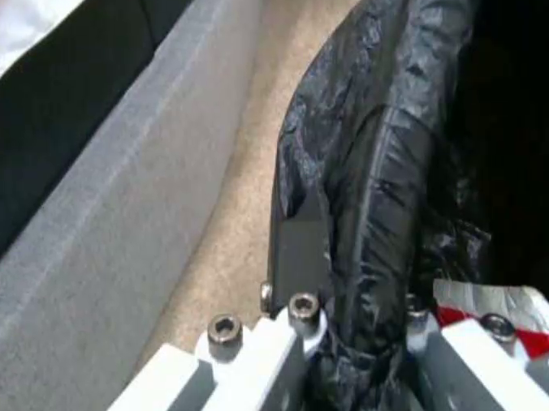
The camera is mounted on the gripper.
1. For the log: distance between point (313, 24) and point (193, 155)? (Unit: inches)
Somewhere around 17.9 in.
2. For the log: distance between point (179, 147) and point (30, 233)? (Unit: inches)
Somewhere around 7.1 in.
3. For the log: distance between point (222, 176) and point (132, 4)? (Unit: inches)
Somewhere around 8.6 in.
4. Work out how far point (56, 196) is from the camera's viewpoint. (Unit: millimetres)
That's 343 mm.
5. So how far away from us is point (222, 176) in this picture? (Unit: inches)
The depth is 23.0 in.
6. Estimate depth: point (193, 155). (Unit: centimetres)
50.0 cm, roughly.
